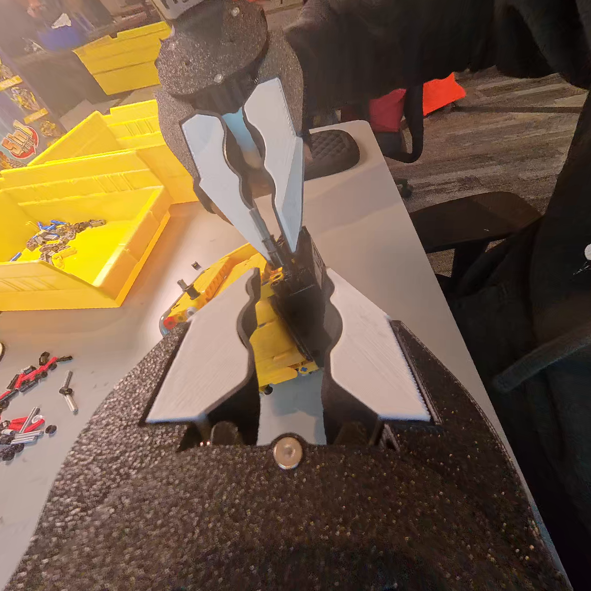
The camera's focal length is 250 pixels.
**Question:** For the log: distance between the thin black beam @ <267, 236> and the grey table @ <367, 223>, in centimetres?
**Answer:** Close to 23.7 cm.

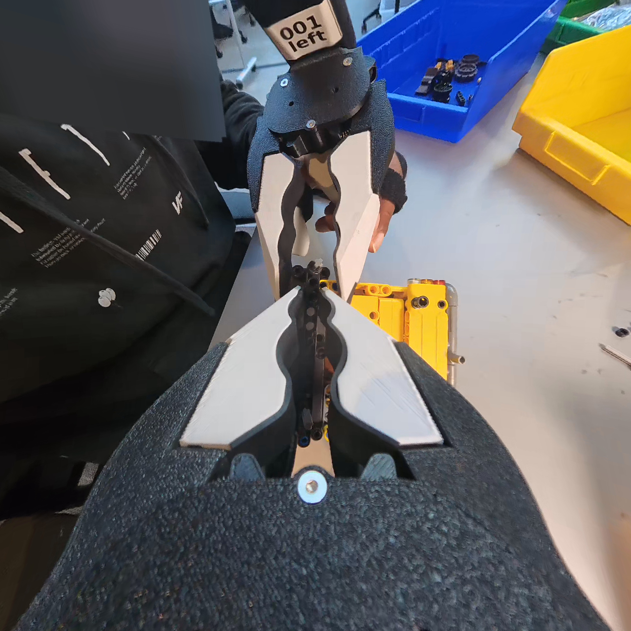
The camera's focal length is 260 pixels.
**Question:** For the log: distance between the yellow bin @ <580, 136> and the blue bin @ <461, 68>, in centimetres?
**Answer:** Close to 32.5 cm.

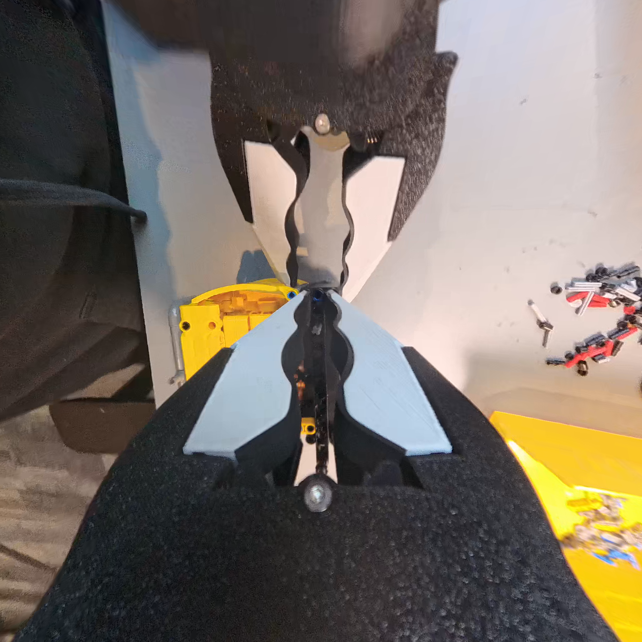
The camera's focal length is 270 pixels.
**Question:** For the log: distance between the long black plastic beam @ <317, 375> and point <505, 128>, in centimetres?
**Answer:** Close to 23.9 cm.

